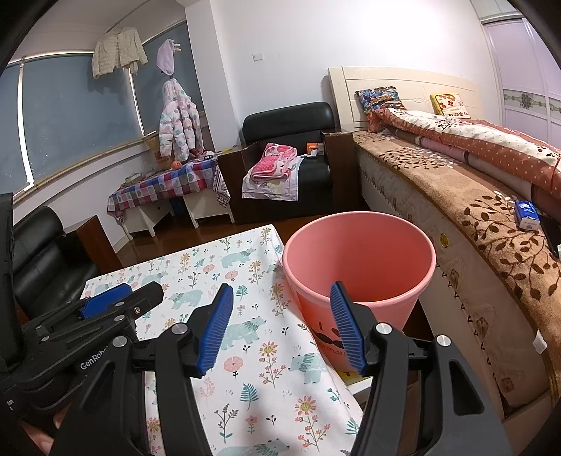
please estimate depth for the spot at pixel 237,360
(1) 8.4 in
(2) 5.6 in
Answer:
(1) 8.4 in
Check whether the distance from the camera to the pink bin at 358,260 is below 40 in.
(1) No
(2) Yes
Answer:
(2) Yes
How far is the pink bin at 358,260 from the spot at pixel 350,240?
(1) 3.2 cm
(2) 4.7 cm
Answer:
(2) 4.7 cm
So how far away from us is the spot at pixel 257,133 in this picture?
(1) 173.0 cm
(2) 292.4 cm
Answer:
(1) 173.0 cm
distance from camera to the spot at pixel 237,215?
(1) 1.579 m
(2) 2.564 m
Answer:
(1) 1.579 m
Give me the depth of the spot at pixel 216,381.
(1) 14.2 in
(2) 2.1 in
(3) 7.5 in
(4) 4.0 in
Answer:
(3) 7.5 in
